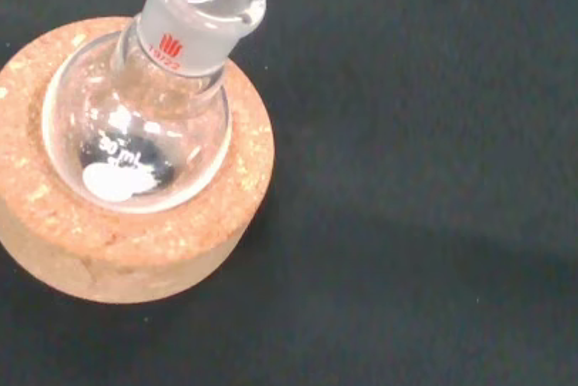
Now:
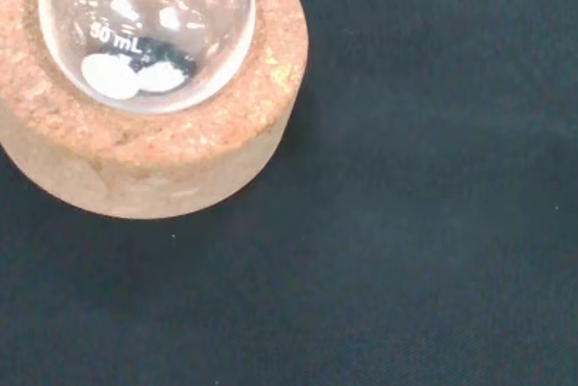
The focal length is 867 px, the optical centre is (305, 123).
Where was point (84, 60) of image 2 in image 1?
[86, 168]
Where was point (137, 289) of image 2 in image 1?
[112, 368]
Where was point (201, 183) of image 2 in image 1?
[175, 276]
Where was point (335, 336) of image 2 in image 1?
out of view
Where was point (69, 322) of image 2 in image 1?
out of view
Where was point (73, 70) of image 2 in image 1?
[71, 175]
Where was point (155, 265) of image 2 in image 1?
[128, 346]
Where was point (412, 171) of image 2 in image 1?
[355, 263]
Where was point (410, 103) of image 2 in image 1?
[356, 200]
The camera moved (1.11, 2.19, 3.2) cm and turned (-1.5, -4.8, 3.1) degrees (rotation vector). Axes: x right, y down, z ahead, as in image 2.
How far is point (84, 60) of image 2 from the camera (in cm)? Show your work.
In image 1: (86, 168)
Lens distortion: small
Without the rotation = (86, 168) rotated by (1.5, 4.8, -3.1) degrees = (164, 154)
Shift in y = 154 - 60 = 94 px
Pixels from centre = 154 - 123 = 31 px
Depth = (focal length · move down - pixels from centre · move ahead) / shift = (867 · 2.19 - 31 · 3.2) / 94 = (1898.73 - 99.2) / 94 = 1799.53 / 94 = 19.1 cm
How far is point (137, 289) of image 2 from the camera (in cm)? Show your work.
In image 1: (112, 368)
Lens distortion: small
Without the rotation = (112, 368) rotated by (1.5, 4.8, -3.1) degrees = (201, 348)
Shift in x = 201 - 137 = 64 px
Pixels from centre = 201 - 305 = -104 px
Depth = (focal length · move right - pixels from centre · move ahead) / shift = (867 · 1.11 - (-104) · 3.2) / 64 = (962.37 - (-332.8)) / 64 = 1295.17 / 64 = 20.2 cm
